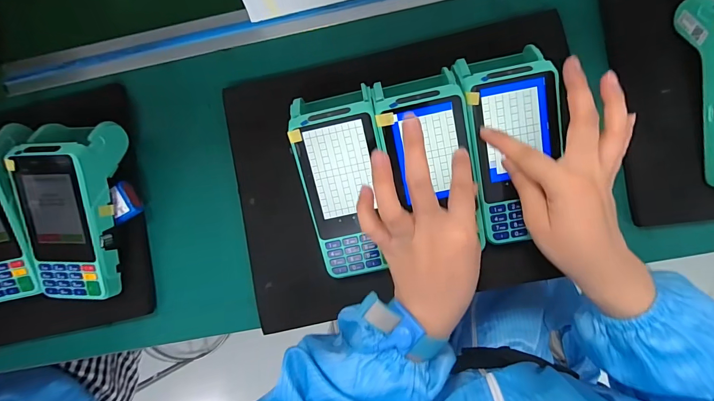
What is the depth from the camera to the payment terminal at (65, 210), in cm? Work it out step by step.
Edge pixels: (63, 125), (63, 298)
Physical size across the line of sight ≈ 17.2 cm
Apparent size = 298 − 125 = 173 px
Focal length ≈ 360 px
Distance from the camera = focal length × physical size / apparent size = 360 × 17.2 / 173 = 35.8 cm
